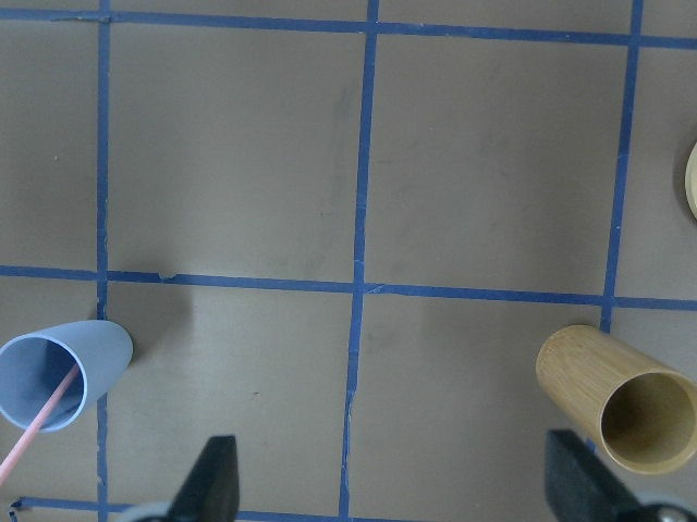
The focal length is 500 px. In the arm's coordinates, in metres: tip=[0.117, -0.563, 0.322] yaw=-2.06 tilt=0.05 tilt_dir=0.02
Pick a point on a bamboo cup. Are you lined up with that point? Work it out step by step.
Bamboo cup: pixel (635, 405)
Going straight down, the gripper lands at: (372, 304)
Offset right in the picture: about 0.227 m
Offset up in the picture: about -0.083 m
Picture right, in the arm's axes = (cos(yaw), sin(yaw)) = (cos(-2.06), sin(-2.06)) = (-0.470, -0.883)
Picture up, in the arm's axes = (-sin(yaw), cos(yaw)) = (0.883, -0.470)
Move = offset right * picture right + offset up * picture up = 0.227 * (-0.470, -0.883) + (-0.083) * (0.883, -0.470) = (-0.180, -0.161) m
New position = tip + move = (0.117, -0.563) + (-0.180, -0.161) = (-0.063, -0.724) m
Distance to move = sqrt((-0.180)^2 + (-0.161)^2) = 0.241 m
Lined up (within 0.02 m)? 0.241 >= 0.02, so no
